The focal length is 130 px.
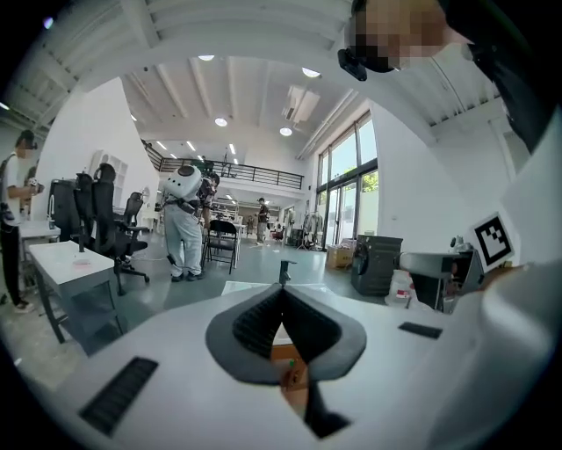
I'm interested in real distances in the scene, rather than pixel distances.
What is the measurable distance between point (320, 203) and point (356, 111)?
347.3cm

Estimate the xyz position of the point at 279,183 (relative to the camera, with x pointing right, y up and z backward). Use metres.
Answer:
(-0.048, 1.800, -5.942)

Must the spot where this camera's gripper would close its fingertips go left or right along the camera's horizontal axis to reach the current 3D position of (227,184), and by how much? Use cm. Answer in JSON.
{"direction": "left", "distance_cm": 236.8}

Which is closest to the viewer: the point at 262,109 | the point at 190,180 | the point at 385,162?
the point at 190,180

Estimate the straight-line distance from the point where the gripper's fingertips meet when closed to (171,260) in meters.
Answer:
1.75

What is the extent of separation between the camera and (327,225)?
4.58 m

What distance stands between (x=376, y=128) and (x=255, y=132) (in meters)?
5.26

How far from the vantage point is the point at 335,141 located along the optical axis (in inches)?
175.93

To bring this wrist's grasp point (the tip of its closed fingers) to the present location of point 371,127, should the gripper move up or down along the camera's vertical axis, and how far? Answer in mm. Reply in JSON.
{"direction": "up", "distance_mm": 2675}

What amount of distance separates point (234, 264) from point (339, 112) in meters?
5.19

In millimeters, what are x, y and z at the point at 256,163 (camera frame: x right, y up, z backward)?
(-1106, 2757, -5803)

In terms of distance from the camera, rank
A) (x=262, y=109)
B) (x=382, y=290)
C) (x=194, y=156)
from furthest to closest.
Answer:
(x=194, y=156) → (x=262, y=109) → (x=382, y=290)

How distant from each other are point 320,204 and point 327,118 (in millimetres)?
3235

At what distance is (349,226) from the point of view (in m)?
3.53

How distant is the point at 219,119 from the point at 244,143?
65.42 inches

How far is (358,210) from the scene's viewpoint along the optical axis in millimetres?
3215

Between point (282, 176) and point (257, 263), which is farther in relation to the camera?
point (282, 176)

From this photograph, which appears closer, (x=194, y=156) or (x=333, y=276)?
(x=333, y=276)

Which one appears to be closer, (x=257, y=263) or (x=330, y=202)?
(x=257, y=263)

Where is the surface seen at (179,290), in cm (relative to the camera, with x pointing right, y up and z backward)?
(-105.7, -71.3, -110.2)

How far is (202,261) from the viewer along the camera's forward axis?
5.974 ft

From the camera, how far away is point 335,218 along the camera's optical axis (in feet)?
13.71

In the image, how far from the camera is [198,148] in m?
5.31

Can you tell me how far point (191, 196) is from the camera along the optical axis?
1.25 meters

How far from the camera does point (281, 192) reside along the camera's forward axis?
5.90 metres

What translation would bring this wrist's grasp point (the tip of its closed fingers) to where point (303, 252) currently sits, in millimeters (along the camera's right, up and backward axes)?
(714, -913, -4029)

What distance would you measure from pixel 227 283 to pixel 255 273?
1.46m
